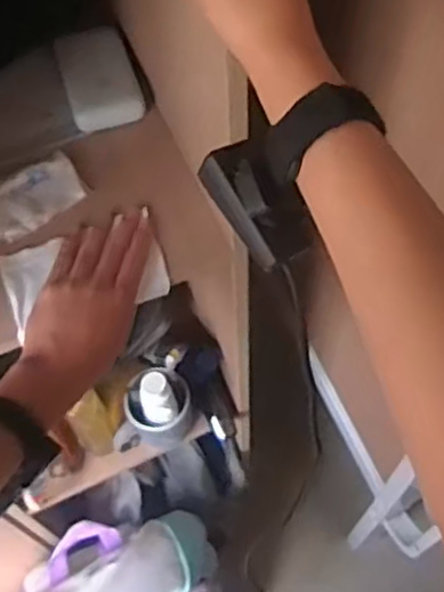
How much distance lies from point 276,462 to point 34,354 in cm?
99.0

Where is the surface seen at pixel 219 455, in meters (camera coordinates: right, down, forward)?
(-0.001, 0.261, 1.269)

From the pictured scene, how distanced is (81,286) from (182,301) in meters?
0.426

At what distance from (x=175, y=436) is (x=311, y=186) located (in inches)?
31.59

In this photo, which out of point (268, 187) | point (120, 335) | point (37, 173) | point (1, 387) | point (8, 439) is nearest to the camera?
point (268, 187)

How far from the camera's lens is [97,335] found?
0.625 meters

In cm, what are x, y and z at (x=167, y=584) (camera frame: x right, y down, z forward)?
(-7.5, 40.9, 112.2)

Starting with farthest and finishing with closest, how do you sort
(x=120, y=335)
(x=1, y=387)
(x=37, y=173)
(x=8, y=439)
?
(x=37, y=173)
(x=120, y=335)
(x=1, y=387)
(x=8, y=439)

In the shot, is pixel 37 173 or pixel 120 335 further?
pixel 37 173

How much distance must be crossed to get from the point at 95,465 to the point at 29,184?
509 millimetres

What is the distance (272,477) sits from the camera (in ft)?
4.991

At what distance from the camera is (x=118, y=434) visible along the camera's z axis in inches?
40.99

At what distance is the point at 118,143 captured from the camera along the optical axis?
740mm

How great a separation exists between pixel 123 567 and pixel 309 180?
84.3 centimetres

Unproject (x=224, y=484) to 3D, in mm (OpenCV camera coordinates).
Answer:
(7, 309, 1278)

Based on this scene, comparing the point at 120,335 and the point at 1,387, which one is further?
the point at 120,335

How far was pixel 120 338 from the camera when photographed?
0.650 metres

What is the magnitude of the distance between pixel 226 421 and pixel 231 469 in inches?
7.52

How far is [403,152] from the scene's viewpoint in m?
0.652

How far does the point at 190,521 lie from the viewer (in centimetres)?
117.5

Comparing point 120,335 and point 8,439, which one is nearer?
point 8,439

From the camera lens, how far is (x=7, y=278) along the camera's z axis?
67.8 cm

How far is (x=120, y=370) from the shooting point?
1.097 metres
